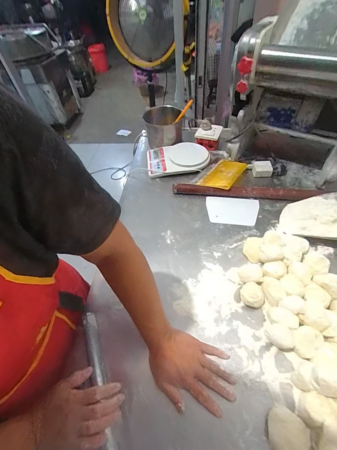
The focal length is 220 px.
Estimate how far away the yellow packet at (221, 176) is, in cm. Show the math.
Endpoints: (196, 184), (246, 164)
True size: about 17.3 cm
Apparent size = sqrt((246 - 196)^2 + (184 - 164)^2) = 54 px
Distance from the camera = focal length * true size / apparent size = 220 * 17.3 / 54 = 70.5 cm
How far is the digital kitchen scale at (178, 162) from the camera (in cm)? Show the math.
Endpoints: (147, 163), (209, 154)
True size: about 22.6 cm
Apparent size = sqrt((209 - 147)^2 + (163 - 154)^2) = 63 px
Distance from the camera = focal length * true size / apparent size = 220 * 22.6 / 63 = 78.9 cm
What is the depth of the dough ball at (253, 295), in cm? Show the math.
Endpoints: (252, 281), (252, 308)
True size: about 5.7 cm
Apparent size = 308 - 281 = 27 px
Distance from the camera = focal length * true size / apparent size = 220 * 5.7 / 27 = 46.4 cm
